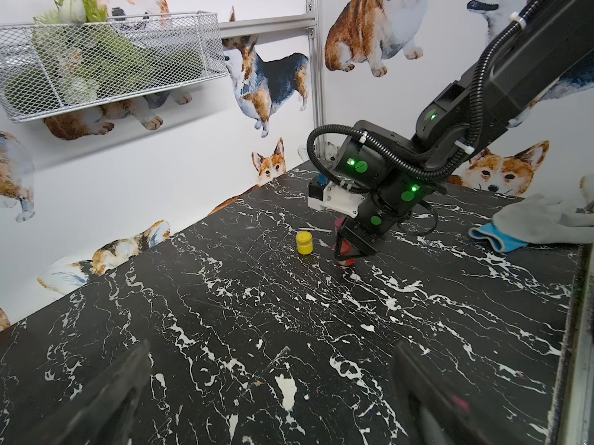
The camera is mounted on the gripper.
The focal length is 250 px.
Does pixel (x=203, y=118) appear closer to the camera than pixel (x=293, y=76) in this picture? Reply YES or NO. YES
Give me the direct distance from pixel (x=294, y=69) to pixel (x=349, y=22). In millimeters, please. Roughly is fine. 198
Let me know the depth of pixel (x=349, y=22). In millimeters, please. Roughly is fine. 747
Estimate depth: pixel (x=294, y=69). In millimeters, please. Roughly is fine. 822
